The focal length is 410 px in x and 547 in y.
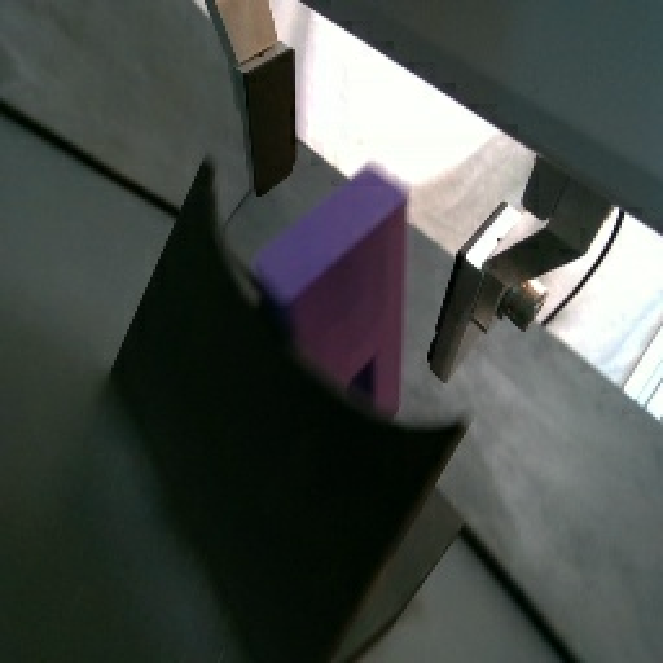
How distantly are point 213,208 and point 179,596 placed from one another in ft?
0.32

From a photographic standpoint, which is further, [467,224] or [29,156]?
[467,224]

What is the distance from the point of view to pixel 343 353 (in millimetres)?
148

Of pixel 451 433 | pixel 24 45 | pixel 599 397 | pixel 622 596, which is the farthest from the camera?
pixel 599 397

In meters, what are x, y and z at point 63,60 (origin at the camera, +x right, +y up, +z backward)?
(-0.221, 0.174, -0.340)

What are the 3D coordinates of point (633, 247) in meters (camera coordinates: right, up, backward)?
(0.357, 0.075, -0.463)

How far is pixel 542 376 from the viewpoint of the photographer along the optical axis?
372 mm

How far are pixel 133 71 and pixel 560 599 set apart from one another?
49.5 centimetres

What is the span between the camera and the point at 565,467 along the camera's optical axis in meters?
0.32

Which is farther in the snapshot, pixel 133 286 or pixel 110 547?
pixel 133 286

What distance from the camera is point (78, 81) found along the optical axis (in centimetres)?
35.1

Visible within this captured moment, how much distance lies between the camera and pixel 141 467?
136mm

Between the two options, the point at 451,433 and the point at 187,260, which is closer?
the point at 451,433

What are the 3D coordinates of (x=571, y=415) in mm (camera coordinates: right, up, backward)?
(215, -53, -349)

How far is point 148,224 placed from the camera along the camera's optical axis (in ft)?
1.16

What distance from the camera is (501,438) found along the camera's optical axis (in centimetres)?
33.4

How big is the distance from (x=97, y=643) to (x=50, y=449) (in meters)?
0.05

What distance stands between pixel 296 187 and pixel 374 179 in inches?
16.70

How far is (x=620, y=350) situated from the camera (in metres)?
0.46

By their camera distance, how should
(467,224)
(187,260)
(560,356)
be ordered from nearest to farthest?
(187,260)
(560,356)
(467,224)

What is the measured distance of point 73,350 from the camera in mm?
156

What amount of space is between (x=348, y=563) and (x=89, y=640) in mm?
59

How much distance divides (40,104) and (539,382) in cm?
46.1
